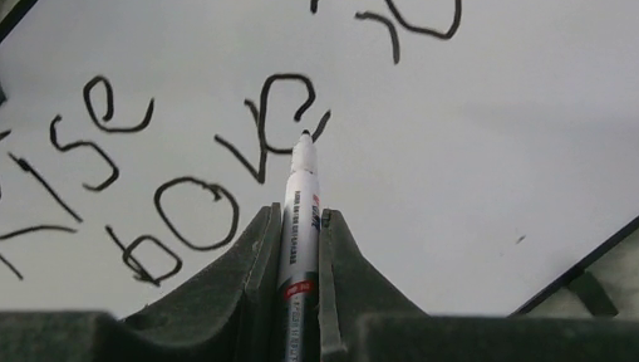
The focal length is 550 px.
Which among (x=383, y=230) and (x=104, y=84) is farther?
(x=383, y=230)

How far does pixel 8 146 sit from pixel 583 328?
0.301 m

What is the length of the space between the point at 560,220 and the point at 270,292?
24.8 centimetres

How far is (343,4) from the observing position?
0.253m

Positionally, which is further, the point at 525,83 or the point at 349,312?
the point at 525,83

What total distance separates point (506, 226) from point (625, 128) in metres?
0.078

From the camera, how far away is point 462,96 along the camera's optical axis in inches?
10.61

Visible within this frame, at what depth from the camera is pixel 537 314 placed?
0.328 m

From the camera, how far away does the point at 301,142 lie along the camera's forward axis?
0.182 meters

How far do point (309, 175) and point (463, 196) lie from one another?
6.15 inches

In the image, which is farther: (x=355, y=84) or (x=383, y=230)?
(x=383, y=230)

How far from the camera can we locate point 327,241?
0.373ft

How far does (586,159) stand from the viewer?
281 millimetres

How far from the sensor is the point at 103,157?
0.283m

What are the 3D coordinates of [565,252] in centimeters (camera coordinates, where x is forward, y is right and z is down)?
(30.1, 13.6, 3.9)

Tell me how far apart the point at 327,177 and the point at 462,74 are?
0.087 m

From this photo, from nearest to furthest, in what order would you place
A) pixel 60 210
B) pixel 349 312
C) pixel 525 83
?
pixel 349 312 → pixel 525 83 → pixel 60 210

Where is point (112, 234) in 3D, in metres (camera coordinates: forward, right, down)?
(0.296, -0.112, 0.028)

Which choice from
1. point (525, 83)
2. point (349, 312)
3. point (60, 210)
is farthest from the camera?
point (60, 210)

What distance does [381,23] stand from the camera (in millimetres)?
256

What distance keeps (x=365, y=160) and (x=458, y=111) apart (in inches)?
2.10

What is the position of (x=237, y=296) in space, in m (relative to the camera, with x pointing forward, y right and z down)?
(0.086, -0.013, 0.018)

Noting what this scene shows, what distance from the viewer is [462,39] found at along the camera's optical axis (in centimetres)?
25.8
